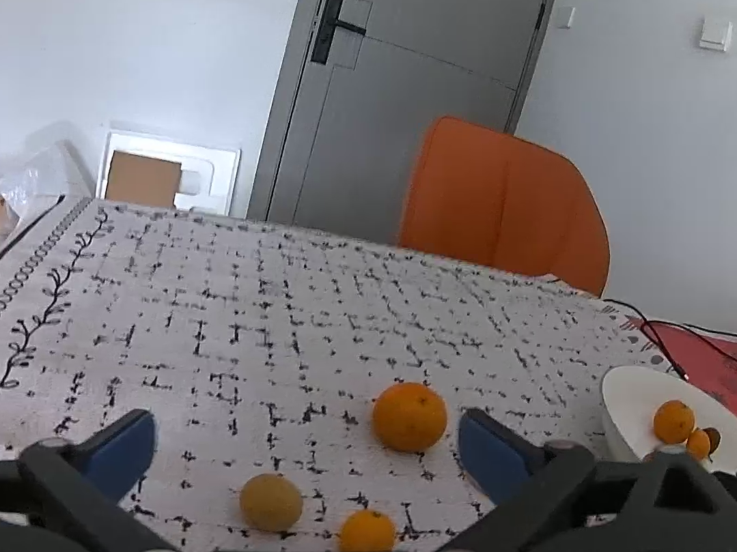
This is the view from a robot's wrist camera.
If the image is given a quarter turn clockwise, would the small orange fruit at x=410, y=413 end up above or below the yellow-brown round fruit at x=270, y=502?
below
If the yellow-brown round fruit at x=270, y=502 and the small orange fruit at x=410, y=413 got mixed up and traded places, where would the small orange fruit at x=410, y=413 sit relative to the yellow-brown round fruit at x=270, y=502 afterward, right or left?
left
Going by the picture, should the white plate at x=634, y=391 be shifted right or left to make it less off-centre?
left
